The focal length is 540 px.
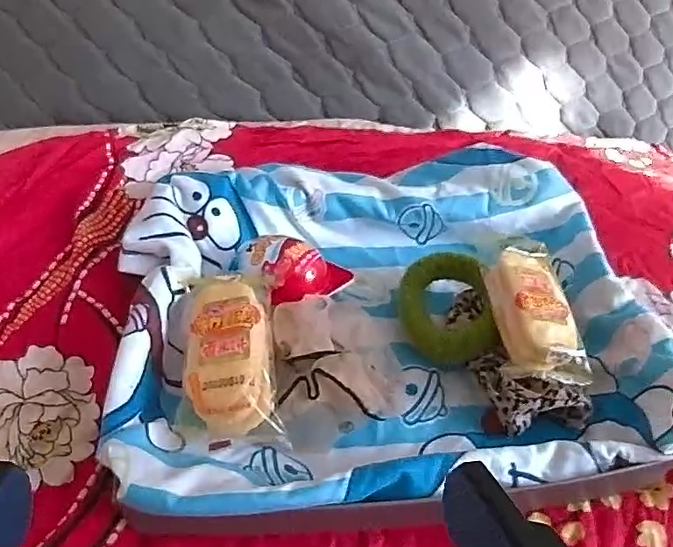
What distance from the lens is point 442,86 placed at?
568 millimetres

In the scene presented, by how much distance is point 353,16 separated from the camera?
0.51 m

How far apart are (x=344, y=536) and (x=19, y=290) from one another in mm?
252

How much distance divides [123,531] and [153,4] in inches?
18.64

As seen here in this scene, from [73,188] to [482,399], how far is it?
0.33 metres

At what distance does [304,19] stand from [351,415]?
0.41m

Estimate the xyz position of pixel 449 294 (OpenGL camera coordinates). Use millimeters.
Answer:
(74, -13, -353)

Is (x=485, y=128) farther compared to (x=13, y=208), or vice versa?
(x=485, y=128)

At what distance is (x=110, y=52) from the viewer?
0.49 m

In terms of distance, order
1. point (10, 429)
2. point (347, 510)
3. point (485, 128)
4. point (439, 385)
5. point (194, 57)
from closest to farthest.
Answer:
point (347, 510) < point (10, 429) < point (439, 385) < point (194, 57) < point (485, 128)

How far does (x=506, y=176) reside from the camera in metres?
0.37

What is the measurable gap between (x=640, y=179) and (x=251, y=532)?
472 millimetres

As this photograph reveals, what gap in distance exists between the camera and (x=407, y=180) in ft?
1.31

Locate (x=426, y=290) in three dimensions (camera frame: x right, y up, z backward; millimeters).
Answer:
(59, -11, -355)

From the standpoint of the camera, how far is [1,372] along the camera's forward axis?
0.26 meters

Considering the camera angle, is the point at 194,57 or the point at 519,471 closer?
the point at 519,471

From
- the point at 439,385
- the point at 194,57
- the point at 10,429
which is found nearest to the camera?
the point at 10,429

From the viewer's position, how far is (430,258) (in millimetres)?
339

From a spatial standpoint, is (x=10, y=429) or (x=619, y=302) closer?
(x=10, y=429)

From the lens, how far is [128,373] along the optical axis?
23.9cm

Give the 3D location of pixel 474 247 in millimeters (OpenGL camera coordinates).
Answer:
(99, 19, -379)

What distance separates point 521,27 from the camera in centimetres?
54.5
